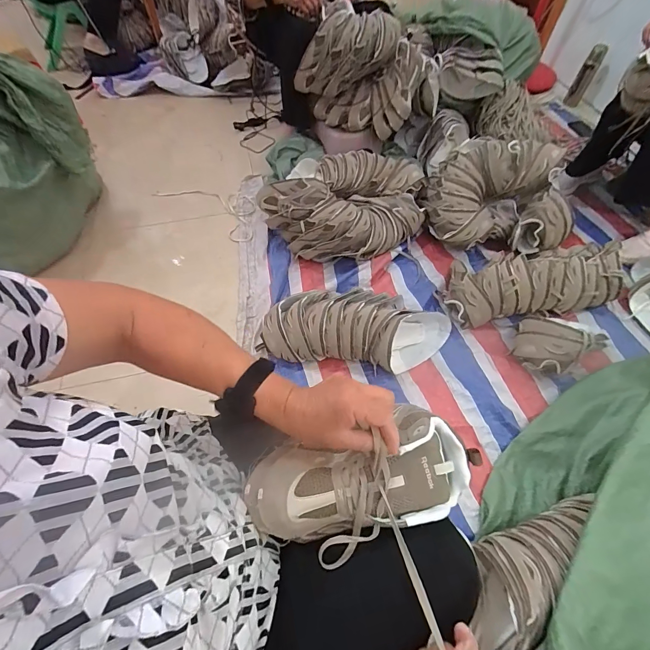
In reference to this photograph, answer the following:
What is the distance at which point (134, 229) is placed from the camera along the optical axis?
4.139 feet

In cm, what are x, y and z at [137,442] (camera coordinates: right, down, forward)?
(-13.6, 8.6, 24.2)

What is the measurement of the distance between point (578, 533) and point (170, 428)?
68.9 cm

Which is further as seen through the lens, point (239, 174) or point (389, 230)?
point (239, 174)

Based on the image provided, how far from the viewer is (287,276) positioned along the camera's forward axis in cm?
108.9

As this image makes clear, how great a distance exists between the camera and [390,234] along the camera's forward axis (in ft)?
3.52

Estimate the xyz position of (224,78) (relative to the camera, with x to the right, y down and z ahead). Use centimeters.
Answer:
(-51.2, -125.8, 169.9)

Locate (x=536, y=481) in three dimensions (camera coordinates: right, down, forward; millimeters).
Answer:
(477, 353, 750)

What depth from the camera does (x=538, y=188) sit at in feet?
3.40

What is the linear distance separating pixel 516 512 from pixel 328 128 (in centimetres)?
128.1

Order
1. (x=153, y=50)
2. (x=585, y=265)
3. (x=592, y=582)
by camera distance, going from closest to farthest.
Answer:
(x=592, y=582) < (x=585, y=265) < (x=153, y=50)

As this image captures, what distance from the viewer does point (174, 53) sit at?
1755 millimetres

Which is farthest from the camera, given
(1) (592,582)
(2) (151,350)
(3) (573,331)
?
(3) (573,331)

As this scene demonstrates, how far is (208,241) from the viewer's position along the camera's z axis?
1206 millimetres

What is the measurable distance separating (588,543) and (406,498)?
16.73 inches

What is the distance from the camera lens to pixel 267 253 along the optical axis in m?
1.15

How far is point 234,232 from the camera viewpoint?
3.954ft

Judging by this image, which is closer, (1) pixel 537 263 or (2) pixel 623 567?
(2) pixel 623 567

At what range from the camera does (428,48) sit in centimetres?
130.7

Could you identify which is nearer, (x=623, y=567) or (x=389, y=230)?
(x=623, y=567)

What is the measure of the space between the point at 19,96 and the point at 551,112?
2.08m

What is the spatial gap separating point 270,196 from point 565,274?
2.890 feet

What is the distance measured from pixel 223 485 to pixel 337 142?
1207 mm
